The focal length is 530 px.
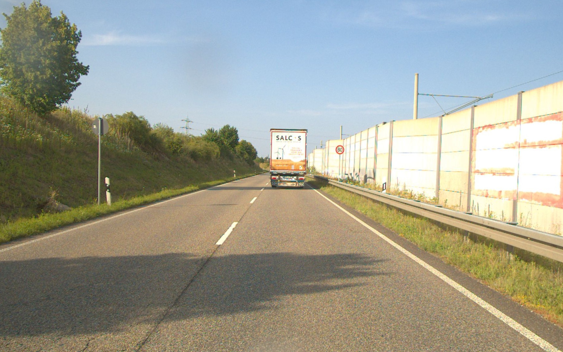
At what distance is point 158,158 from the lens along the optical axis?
45819 millimetres

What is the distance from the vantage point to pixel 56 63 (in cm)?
2875

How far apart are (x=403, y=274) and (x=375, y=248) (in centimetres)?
244

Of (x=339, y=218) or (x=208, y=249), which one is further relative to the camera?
(x=339, y=218)

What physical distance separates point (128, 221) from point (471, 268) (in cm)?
962

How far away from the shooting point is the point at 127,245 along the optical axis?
10209mm

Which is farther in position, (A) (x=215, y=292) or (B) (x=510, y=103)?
(B) (x=510, y=103)

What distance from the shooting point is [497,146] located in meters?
22.3

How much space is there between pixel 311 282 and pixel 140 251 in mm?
3854

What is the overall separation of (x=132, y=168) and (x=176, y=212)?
1863cm

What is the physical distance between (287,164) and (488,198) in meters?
15.9

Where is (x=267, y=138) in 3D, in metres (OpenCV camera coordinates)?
(-0.93, -2.44, 36.06)

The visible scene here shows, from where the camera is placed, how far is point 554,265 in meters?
7.82

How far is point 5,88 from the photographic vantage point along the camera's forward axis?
1140 inches

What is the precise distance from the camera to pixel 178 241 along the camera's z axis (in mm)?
10964

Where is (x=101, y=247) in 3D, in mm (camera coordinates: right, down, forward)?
(-3333, 1261, 9835)

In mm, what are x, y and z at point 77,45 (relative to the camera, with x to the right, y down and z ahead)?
(-11329, -6920, 29431)

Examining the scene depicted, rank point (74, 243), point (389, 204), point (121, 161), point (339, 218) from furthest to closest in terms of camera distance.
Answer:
point (121, 161) > point (389, 204) > point (339, 218) > point (74, 243)

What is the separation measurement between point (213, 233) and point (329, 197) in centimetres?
1562

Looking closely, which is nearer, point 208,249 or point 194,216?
point 208,249

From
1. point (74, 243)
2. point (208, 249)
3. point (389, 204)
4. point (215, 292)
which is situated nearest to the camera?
point (215, 292)

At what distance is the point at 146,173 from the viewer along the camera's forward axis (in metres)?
36.2

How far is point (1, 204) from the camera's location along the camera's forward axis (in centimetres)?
1566
